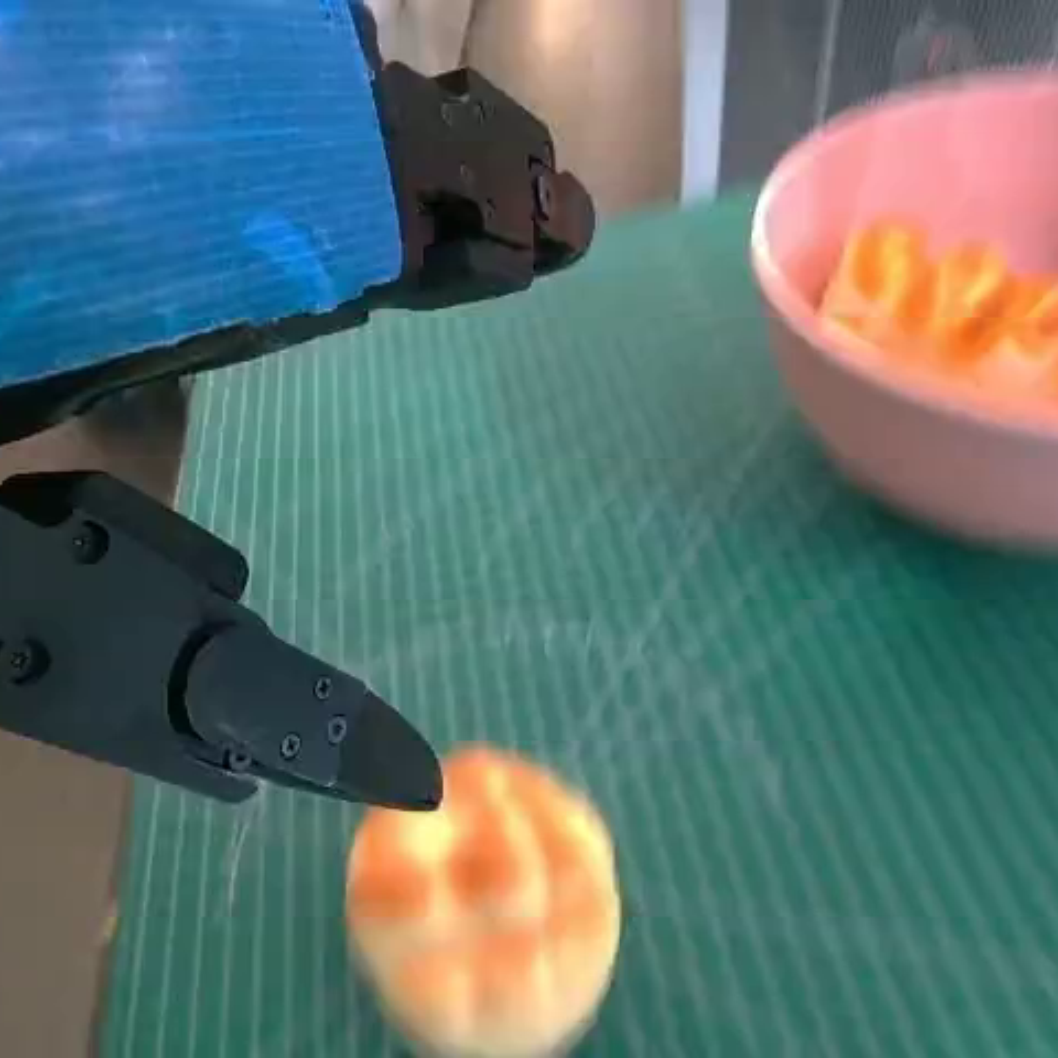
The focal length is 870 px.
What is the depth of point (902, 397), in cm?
23.3
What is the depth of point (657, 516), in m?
0.344
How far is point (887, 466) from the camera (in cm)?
26.3
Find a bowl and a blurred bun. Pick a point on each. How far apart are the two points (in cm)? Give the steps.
Bowl: pixel (953, 450), depth ≈ 23.4 cm
Blurred bun: pixel (486, 895), depth ≈ 20.2 cm
Gap across the image ≈ 16.9 cm
Depth gap = 23.4 - 20.2 = 3.2 cm
Straight-line distance = √(gap across the image² + depth gap²) = √(16.9² + 3.2²) = 17.2 cm
